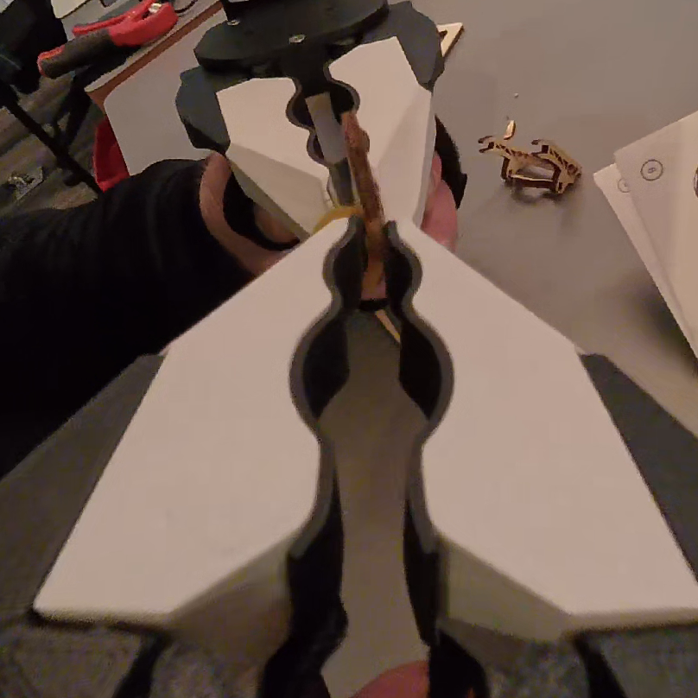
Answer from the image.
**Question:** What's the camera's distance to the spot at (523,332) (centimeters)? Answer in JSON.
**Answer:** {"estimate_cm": 9.9}

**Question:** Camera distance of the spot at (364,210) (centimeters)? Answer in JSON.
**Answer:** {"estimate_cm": 14.4}

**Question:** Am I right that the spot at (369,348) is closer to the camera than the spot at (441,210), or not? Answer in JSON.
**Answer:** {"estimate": false}

